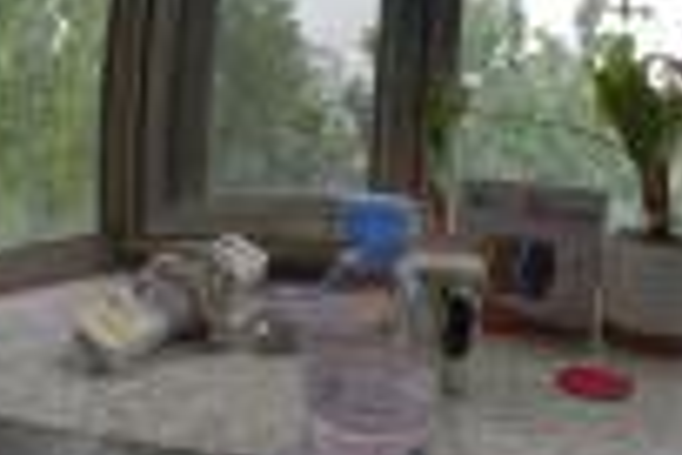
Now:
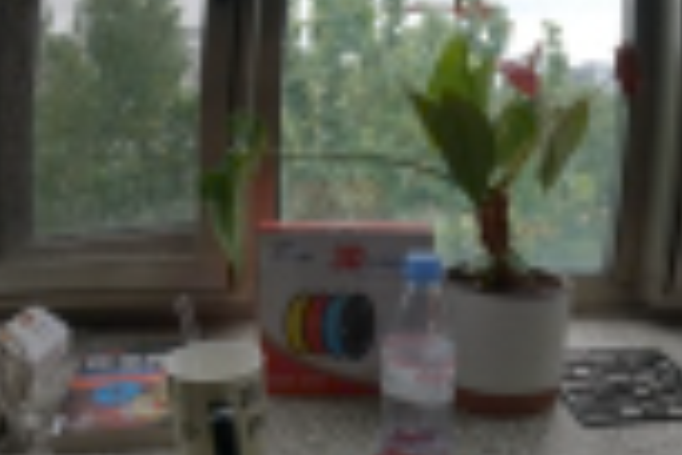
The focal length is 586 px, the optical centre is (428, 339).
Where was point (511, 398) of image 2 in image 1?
[669, 339]
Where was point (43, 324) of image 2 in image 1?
[243, 249]
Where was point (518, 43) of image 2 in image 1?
[670, 45]
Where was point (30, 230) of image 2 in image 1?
[204, 185]
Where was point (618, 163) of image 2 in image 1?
out of view
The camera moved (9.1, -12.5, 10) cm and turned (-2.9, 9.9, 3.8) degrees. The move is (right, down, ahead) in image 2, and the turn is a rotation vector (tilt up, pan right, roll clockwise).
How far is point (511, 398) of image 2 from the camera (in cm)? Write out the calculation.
Match in image 1: (669, 339)
Lens distortion: too large to triangulate
Depth: about 68.8 cm
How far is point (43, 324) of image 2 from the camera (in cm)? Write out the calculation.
Match in image 1: (243, 249)
Lens distortion: too large to triangulate
Depth: about 64.1 cm
